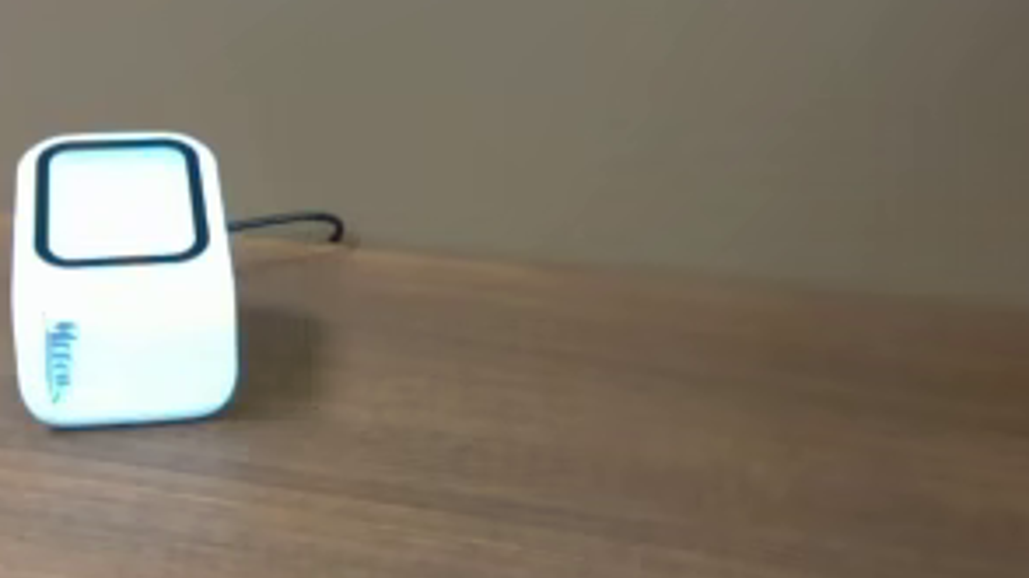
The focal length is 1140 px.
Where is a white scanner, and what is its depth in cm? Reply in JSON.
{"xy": [124, 274], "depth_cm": 45.9}
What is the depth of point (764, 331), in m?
0.566
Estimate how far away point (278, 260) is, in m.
0.627
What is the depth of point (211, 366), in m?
0.469
